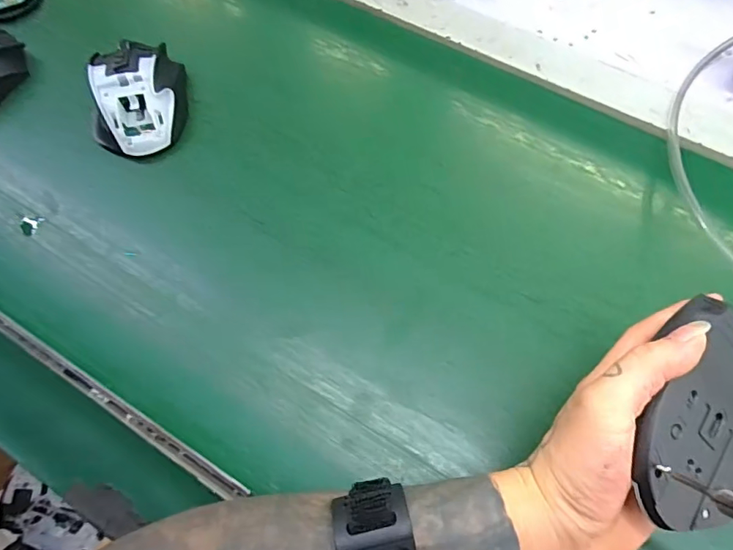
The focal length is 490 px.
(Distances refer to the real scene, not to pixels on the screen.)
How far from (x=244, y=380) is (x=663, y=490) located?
24.5 centimetres

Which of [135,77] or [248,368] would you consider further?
[135,77]

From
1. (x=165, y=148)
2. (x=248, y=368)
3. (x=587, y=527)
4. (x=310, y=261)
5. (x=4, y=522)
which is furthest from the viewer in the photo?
(x=4, y=522)

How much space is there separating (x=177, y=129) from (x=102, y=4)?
0.193m

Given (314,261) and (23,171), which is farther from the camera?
(23,171)

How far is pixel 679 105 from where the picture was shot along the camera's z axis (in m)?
0.407

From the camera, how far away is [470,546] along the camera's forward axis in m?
0.222

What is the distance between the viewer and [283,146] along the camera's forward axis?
0.411 meters

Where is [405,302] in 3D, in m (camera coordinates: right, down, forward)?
(0.029, 0.020, 0.354)

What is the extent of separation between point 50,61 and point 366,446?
444mm

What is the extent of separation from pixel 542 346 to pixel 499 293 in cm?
4.9

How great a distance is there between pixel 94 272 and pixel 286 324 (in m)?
0.149

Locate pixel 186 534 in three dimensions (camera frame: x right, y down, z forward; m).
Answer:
(-0.080, 0.116, 0.223)

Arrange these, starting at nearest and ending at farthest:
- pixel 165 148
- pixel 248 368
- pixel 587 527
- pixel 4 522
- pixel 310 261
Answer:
pixel 587 527
pixel 248 368
pixel 310 261
pixel 165 148
pixel 4 522

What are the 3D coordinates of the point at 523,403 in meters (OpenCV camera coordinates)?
(0.106, 0.086, 0.321)

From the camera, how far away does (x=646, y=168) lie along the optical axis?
39.7cm

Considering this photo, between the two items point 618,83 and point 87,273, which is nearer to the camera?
point 87,273

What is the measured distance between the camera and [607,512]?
0.211m

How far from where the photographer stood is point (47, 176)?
41.4cm

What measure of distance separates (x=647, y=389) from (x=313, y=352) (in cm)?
20.4

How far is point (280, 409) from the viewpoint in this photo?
1.051 feet

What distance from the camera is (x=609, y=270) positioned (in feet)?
1.188

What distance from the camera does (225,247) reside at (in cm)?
38.1
